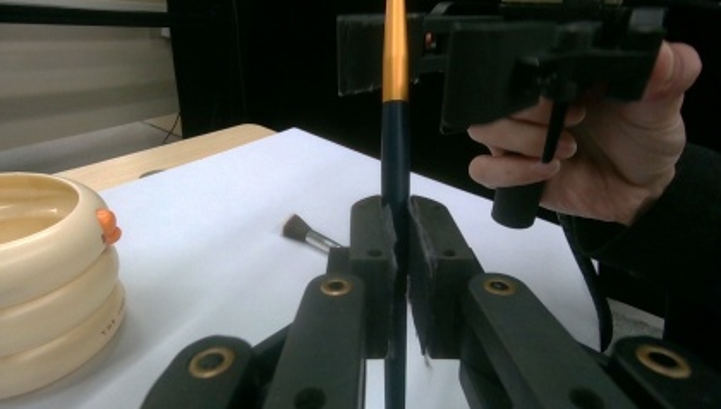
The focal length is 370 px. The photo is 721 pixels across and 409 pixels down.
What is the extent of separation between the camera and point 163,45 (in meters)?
1.580

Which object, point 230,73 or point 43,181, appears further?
point 230,73

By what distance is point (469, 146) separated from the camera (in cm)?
111.8

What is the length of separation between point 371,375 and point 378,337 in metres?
0.206

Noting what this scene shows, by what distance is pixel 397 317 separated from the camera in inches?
3.83

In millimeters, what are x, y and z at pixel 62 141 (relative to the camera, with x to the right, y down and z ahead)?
(-1269, -267, 1573)

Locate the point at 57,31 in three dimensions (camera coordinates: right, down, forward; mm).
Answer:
(-1005, -572, 1227)

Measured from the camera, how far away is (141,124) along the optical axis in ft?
6.248

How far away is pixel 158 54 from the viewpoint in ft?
5.159

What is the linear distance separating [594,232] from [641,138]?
0.087 m

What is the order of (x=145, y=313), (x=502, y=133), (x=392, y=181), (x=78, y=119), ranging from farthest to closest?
1. (x=78, y=119)
2. (x=145, y=313)
3. (x=502, y=133)
4. (x=392, y=181)

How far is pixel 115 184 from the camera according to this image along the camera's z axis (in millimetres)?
445

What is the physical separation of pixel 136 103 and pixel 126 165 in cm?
130.5

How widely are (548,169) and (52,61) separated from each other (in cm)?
161.1

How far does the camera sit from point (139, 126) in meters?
1.891

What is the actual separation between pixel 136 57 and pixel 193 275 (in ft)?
5.089

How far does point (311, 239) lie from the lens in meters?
0.374

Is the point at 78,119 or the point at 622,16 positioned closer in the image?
the point at 622,16

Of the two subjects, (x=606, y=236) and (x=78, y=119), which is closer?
(x=606, y=236)

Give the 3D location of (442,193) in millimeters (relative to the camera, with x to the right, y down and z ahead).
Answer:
(115, -16, 528)

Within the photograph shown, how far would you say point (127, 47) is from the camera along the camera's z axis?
56.99 inches

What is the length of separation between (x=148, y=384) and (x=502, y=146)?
25.3cm

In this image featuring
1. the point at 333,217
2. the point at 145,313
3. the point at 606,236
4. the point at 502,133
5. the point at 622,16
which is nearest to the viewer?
the point at 622,16
